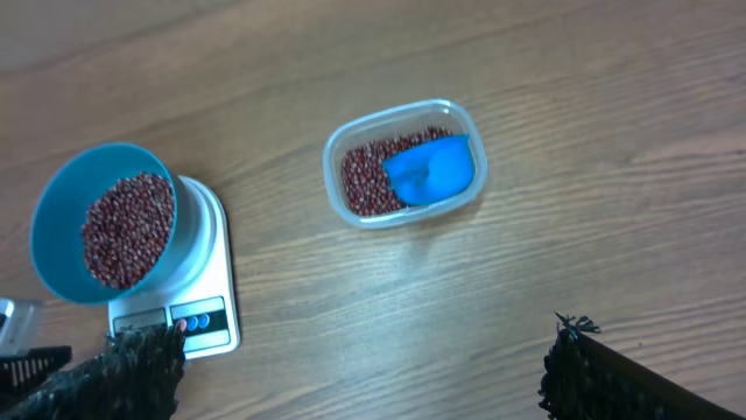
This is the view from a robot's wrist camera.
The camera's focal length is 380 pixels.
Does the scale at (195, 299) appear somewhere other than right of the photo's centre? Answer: Yes
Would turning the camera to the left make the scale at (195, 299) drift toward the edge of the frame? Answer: No
